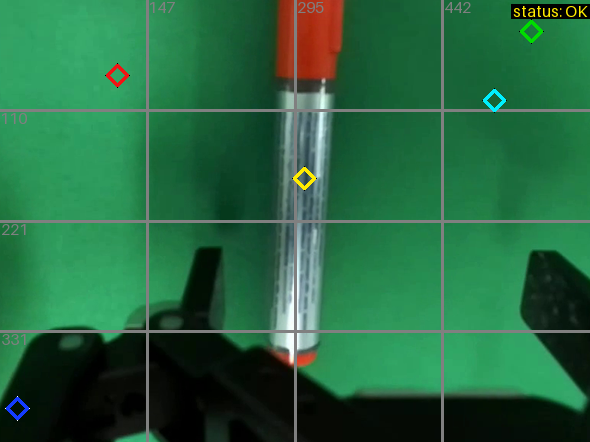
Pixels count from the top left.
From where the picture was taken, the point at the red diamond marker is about 166 mm away.
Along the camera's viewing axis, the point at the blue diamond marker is 89 mm out.
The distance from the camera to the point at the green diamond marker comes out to 185 mm.
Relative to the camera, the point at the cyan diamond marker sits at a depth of 190 mm.
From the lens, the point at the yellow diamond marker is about 173 mm away.
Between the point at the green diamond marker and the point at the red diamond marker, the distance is 134 mm.
